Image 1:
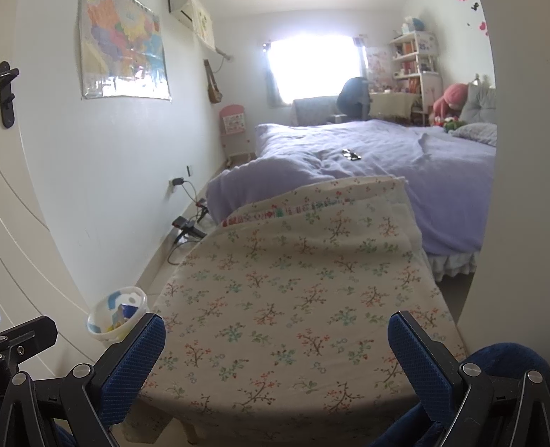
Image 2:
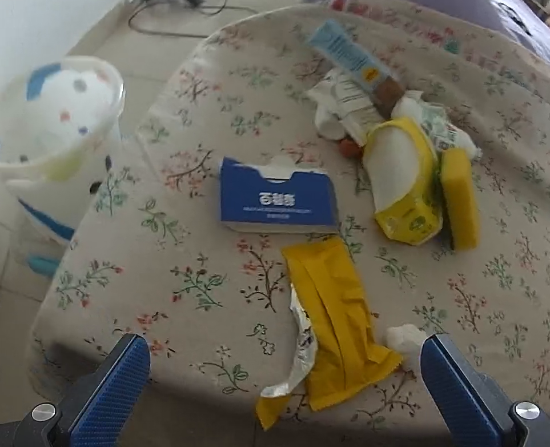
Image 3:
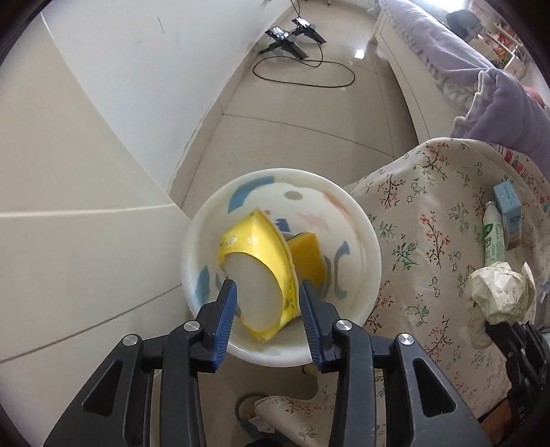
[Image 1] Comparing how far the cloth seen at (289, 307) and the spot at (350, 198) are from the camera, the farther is the spot at (350, 198).
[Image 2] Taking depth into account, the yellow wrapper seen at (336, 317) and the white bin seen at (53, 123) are 17.0 inches apart.
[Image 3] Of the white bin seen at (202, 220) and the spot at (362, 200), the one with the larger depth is the spot at (362, 200).
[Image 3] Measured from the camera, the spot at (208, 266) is 8.7 inches away.
